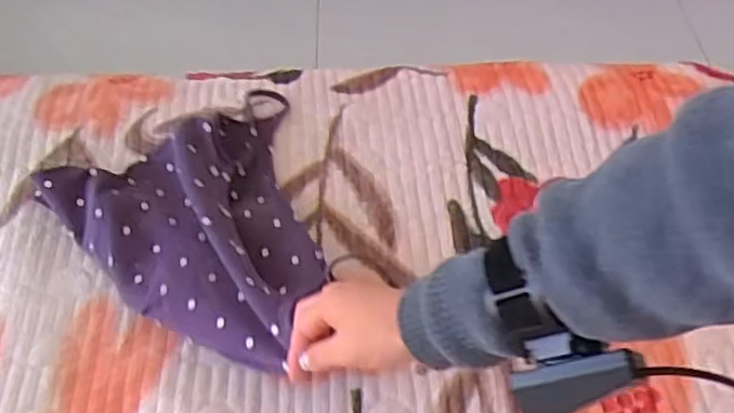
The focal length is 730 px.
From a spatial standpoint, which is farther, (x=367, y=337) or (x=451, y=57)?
(x=451, y=57)

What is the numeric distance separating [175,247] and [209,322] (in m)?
0.09

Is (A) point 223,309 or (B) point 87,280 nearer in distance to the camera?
(A) point 223,309

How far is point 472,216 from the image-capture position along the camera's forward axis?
0.70m

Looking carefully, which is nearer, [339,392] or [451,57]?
[339,392]

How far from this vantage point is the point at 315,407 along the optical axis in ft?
1.92

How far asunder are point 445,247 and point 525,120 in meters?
0.18

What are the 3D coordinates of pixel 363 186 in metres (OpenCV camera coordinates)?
(-0.004, -0.020, 0.715)

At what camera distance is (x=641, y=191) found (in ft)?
1.09

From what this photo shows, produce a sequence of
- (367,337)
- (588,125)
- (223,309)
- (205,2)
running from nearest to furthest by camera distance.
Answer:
(367,337) → (223,309) → (588,125) → (205,2)

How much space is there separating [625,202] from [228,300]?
0.34 metres

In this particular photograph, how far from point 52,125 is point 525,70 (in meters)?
0.51

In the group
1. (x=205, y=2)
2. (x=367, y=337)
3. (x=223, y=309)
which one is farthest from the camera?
(x=205, y=2)

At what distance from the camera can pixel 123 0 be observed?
1.65 metres

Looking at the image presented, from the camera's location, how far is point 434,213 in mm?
699

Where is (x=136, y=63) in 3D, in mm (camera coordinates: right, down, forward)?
(-558, -348, 1770)

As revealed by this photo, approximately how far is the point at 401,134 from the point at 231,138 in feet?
0.56

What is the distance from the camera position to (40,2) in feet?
5.27

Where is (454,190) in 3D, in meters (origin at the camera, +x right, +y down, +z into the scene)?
(0.085, -0.015, 0.715)

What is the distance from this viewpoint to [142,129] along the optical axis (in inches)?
29.05

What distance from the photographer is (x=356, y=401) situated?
0.59 meters

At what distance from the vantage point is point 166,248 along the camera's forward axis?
2.052 ft

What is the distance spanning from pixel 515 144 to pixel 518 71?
0.12 m
